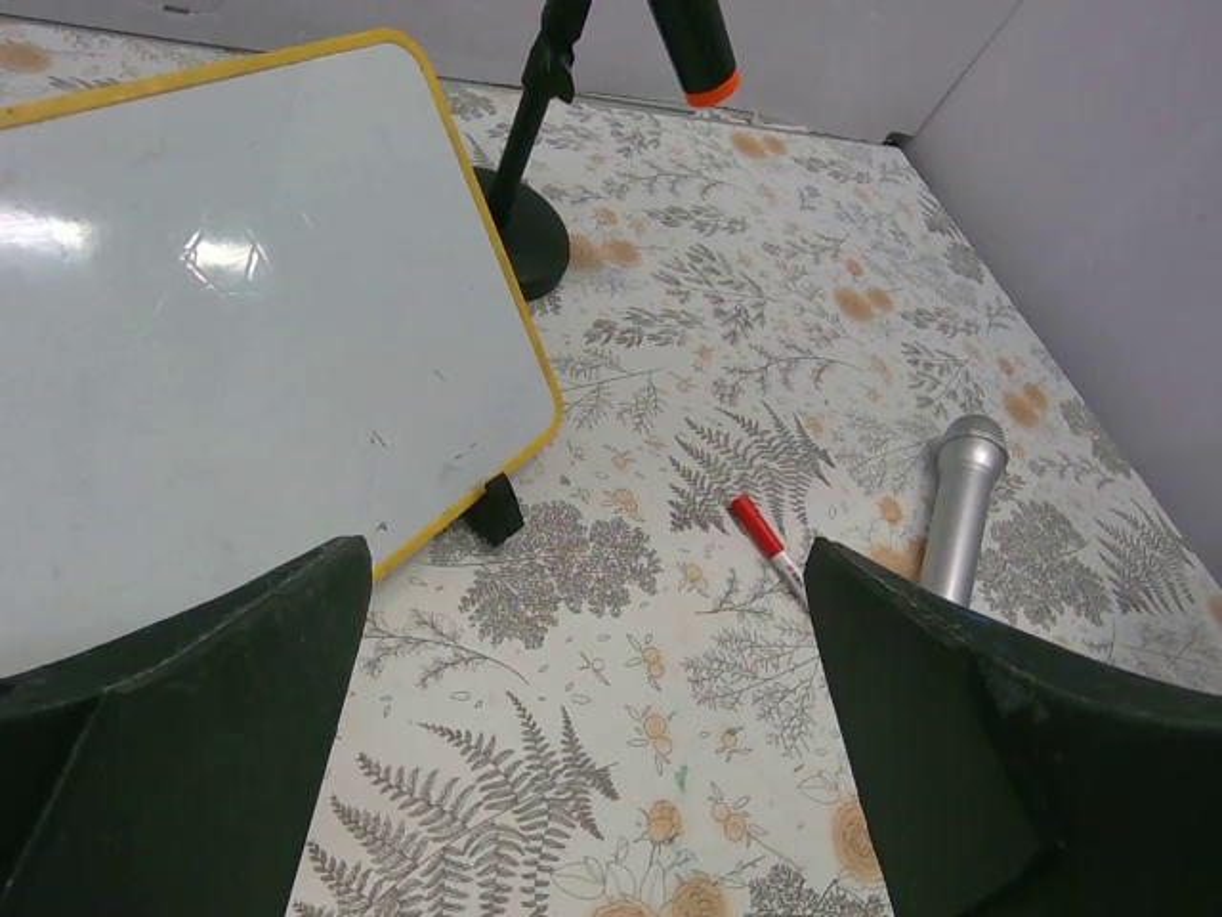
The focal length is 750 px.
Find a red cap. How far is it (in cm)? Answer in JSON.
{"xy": [745, 511], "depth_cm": 46.5}
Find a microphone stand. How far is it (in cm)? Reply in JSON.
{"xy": [531, 230], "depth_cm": 51.0}
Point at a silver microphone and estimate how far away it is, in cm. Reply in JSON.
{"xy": [974, 457], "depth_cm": 53.6}
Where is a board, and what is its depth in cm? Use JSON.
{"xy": [273, 352], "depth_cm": 29.8}
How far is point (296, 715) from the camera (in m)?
0.113
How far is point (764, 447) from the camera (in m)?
0.512
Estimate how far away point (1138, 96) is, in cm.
69.9
